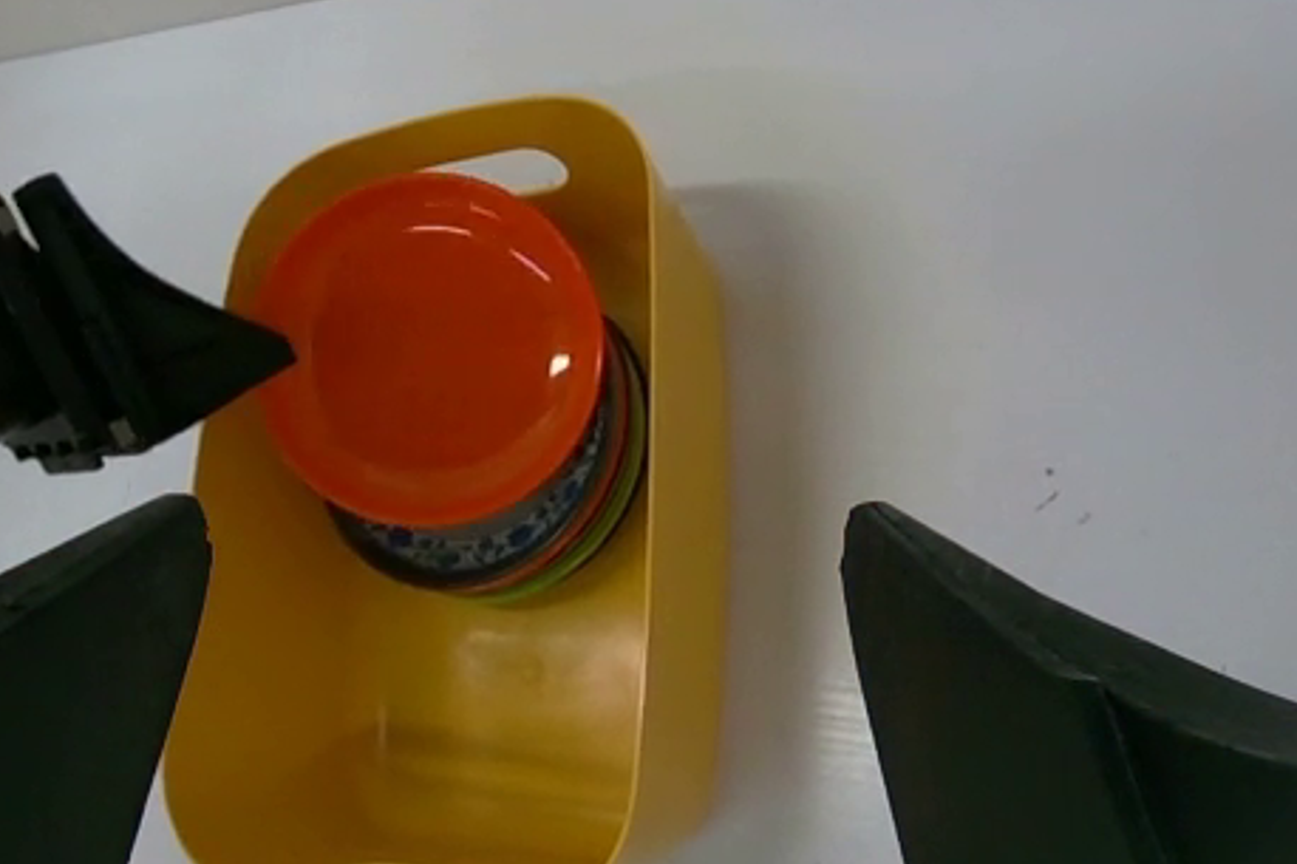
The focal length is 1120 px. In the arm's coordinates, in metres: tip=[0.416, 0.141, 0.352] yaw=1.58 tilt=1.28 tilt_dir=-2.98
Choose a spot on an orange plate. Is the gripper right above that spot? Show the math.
Orange plate: pixel (434, 349)
Spot straight below the gripper: (948, 711)
Gap right in the picture ≈ -0.168 m
Gap up in the picture ≈ 0.140 m
Picture right, in the arm's axes = (cos(yaw), sin(yaw)) = (cos(1.58), sin(1.58)) = (-0.009, 1.000)
Picture up, in the arm's axes = (-sin(yaw), cos(yaw)) = (-1.000, -0.009)
Move = gap right × picture right + gap up × picture up = -0.168 × (-0.009, 1.000) + 0.140 × (-1.000, -0.009) = (-0.138, -0.169) m
Target = tip + move = (0.416, 0.141) + (-0.138, -0.169) = (0.278, -0.028) m
Distance to move = √((-0.138)² + (-0.169)²) = 0.218 m
Lined up (within 0.02 m)? 0.218 ≥ 0.02, so no
